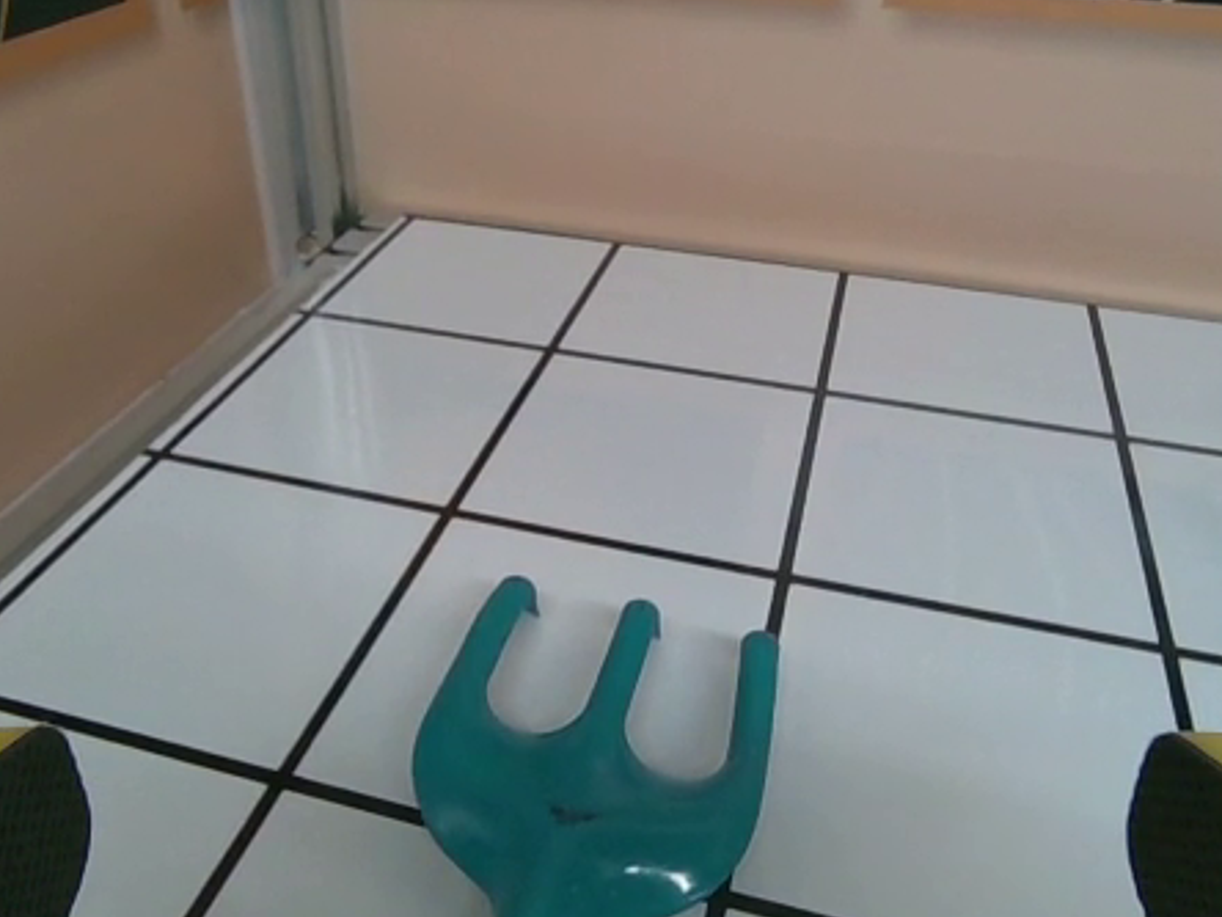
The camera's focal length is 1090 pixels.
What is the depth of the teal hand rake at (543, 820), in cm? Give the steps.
True span ≈ 6.5 cm
Edge pixels: (416, 798), (742, 855)
Apparent span = sqrt((742 - 416)^2 + (855 - 798)^2) = 331 px
Depth = focal length * true span / apparent span = 1090 * 6.5 / 331 = 21.4 cm
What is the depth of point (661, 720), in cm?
25.8
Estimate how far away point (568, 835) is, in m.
0.205
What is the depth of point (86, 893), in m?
0.218
